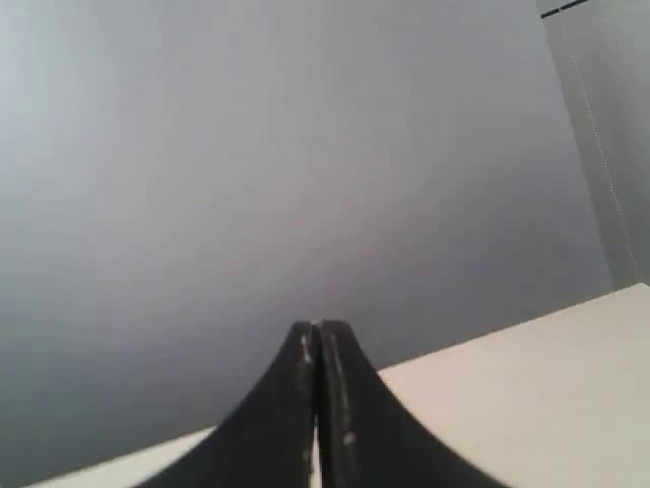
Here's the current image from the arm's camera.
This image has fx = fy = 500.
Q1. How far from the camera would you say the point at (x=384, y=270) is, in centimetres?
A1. approximately 94.4 centimetres

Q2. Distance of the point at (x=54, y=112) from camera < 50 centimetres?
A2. no

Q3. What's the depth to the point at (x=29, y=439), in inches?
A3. approximately 36.2 inches

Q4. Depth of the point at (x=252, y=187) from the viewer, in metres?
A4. approximately 0.897 metres

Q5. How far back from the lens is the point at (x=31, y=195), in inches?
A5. approximately 33.9 inches

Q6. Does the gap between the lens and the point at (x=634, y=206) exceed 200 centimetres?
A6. no

